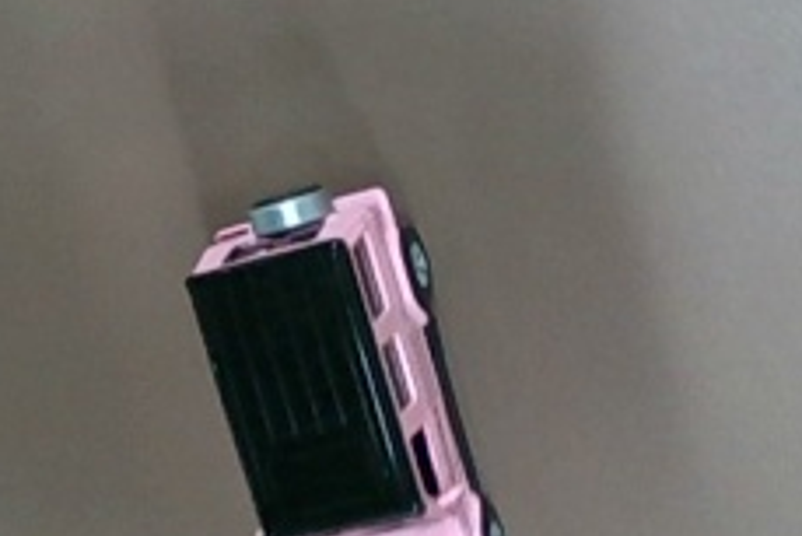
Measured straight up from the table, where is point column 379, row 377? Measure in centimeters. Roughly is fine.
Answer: 5
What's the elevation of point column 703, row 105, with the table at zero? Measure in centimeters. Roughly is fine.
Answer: 0
